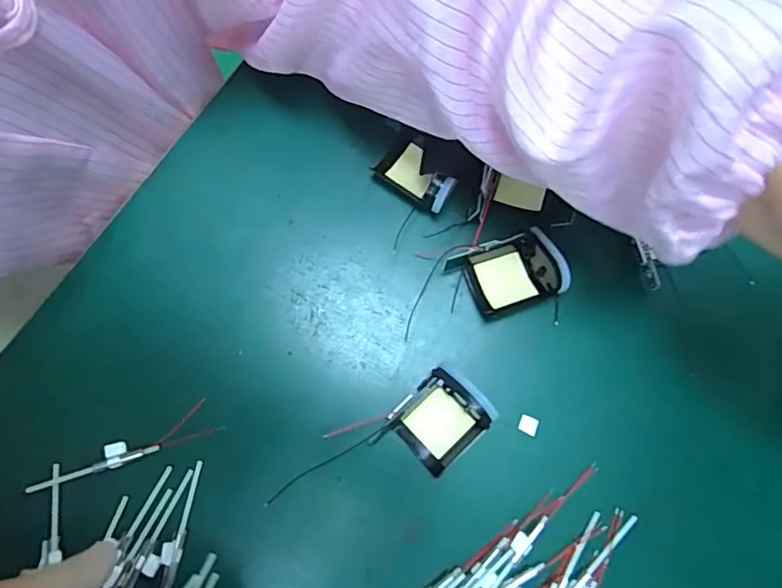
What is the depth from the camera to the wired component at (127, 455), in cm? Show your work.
Edge pixels: (23, 492), (204, 403)
True size across the line of sight: about 9.5 cm
Apparent size = sqrt((204 - 23)^2 + (492 - 403)^2) = 202 px
Focal length: about 530 px
Distance = focal length * true size / apparent size = 530 * 9.5 / 202 = 24.9 cm
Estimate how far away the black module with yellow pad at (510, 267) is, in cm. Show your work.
Edge pixels: (471, 296), (562, 255)
True size across the line of sight: about 5.0 cm
Apparent size = sqrt((562 - 471)^2 + (296 - 255)^2) = 100 px
Distance = focal length * true size / apparent size = 530 * 5.0 / 100 = 26.5 cm
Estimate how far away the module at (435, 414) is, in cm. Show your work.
Edge pixels: (409, 448), (475, 386)
True size across the line of sight: about 4.3 cm
Apparent size = sqrt((475 - 409)^2 + (448 - 386)^2) = 91 px
Distance = focal length * true size / apparent size = 530 * 4.3 / 91 = 25.0 cm
